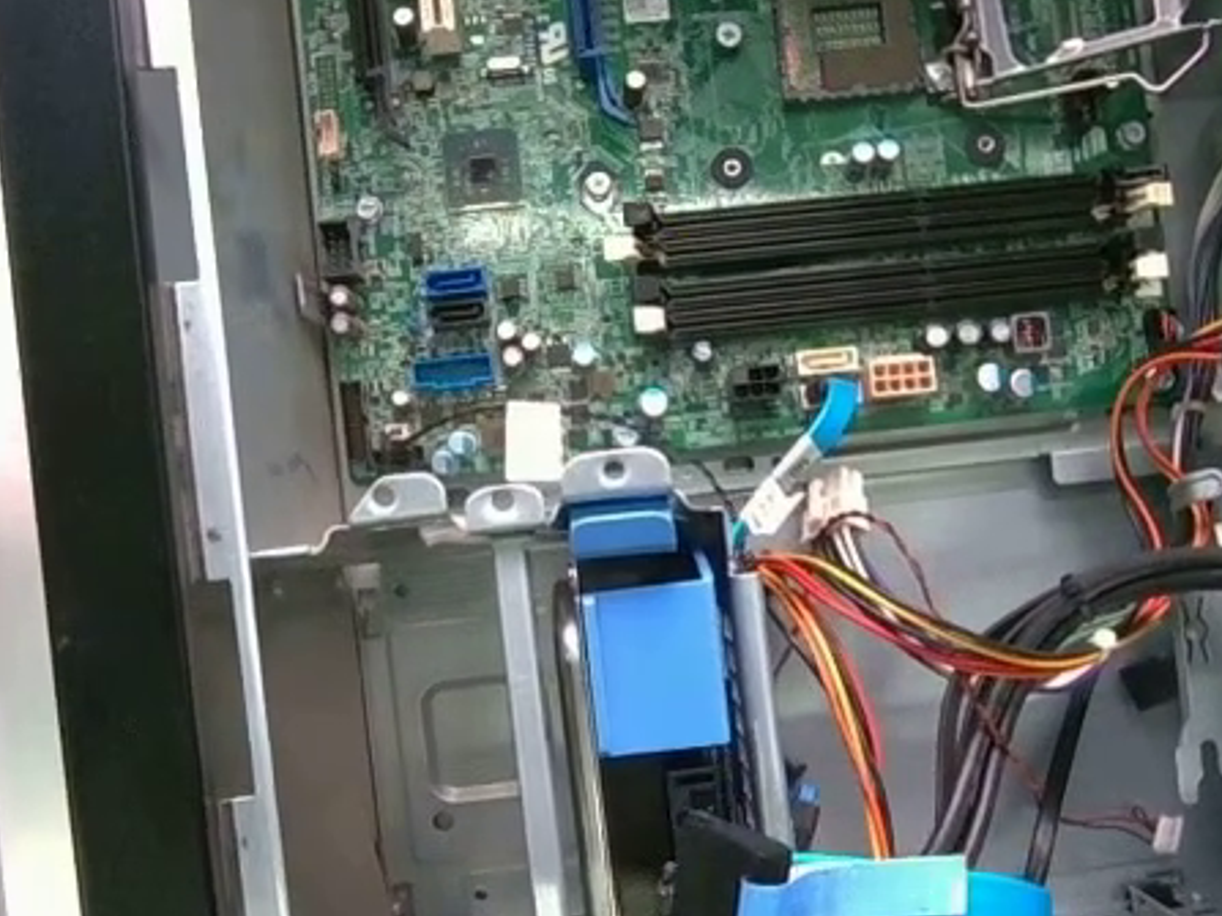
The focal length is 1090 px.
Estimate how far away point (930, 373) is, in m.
0.306
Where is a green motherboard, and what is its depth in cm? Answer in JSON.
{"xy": [537, 140], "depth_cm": 31.4}
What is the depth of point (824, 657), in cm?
26.6
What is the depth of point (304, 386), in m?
0.285
